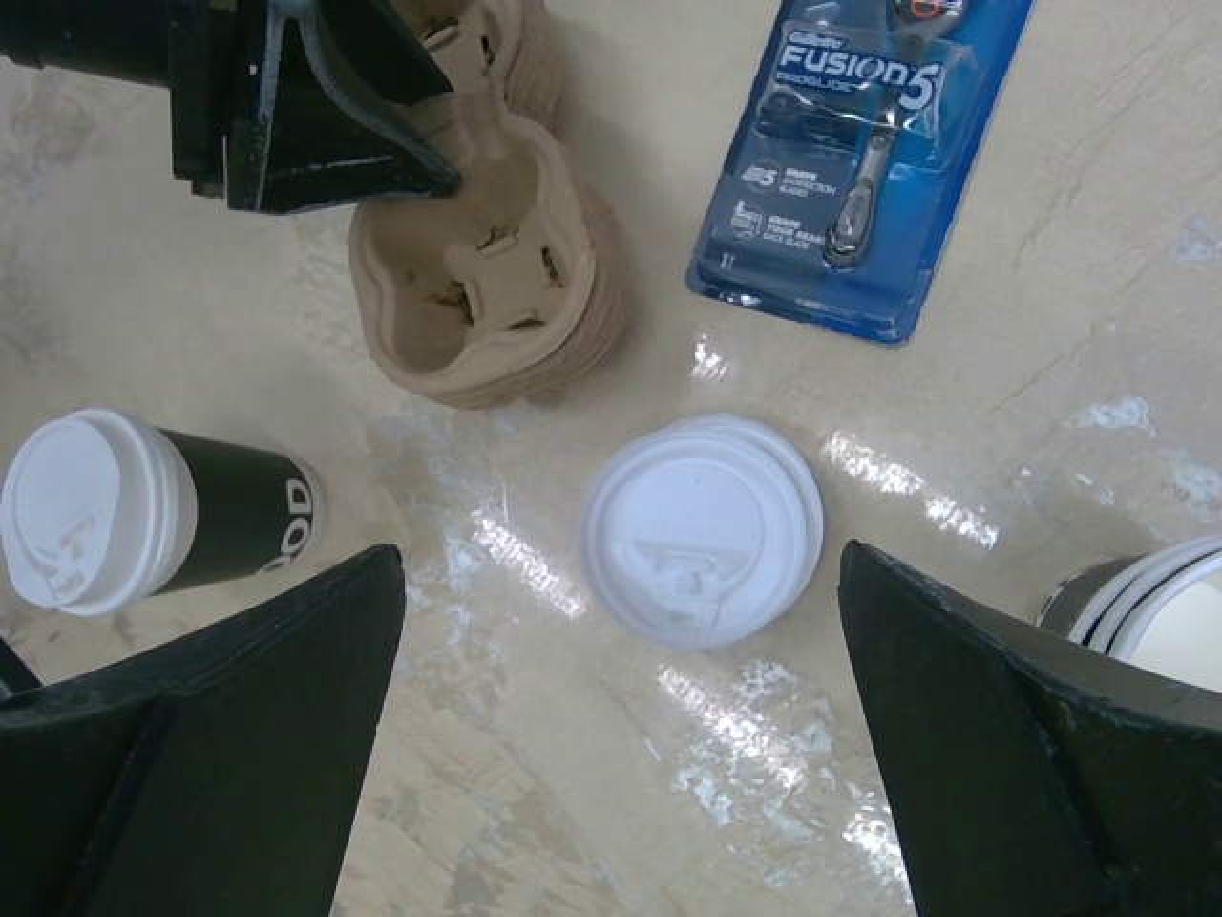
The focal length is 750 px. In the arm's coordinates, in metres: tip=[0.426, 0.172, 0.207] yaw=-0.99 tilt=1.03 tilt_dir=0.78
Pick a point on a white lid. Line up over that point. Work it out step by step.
White lid: at (86, 507)
Going straight down, the gripper lands at: (754, 560)
Gap right in the picture ≈ -0.253 m
Gap up in the picture ≈ 0.021 m
Picture right, in the arm's axes = (cos(yaw), sin(yaw)) = (cos(-0.99), sin(-0.99)) = (0.549, -0.836)
Picture up, in the arm's axes = (-sin(yaw), cos(yaw)) = (0.836, 0.549)
Move = gap right × picture right + gap up × picture up = -0.253 × (0.549, -0.836) + 0.021 × (0.836, 0.549) = (-0.121, 0.223) m
Target = tip + move = (0.426, 0.172) + (-0.121, 0.223) = (0.305, 0.395) m
Length of the move = √((-0.121)² + 0.223²) = 0.254 m
Lined up before the move (within 0.02 m)? 0.254 ≥ 0.02, so no
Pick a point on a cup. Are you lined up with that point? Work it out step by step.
Cup: at (125, 511)
Going straight down, the gripper lands at: (754, 560)
Gap right in the picture ≈ -0.230 m
Gap up in the picture ≈ 0.019 m
Picture right, in the arm's axes = (cos(yaw), sin(yaw)) = (cos(-0.99), sin(-0.99)) = (0.549, -0.836)
Picture up, in the arm's axes = (-sin(yaw), cos(yaw)) = (0.836, 0.549)
Move = gap right × picture right + gap up × picture up = -0.230 × (0.549, -0.836) + 0.019 × (0.836, 0.549) = (-0.110, 0.203) m
Target = tip + move = (0.426, 0.172) + (-0.110, 0.203) = (0.316, 0.375) m
Length of the move = √((-0.110)² + 0.203²) = 0.231 m
Lined up (within 0.02 m)? 0.231 ≥ 0.02, so no
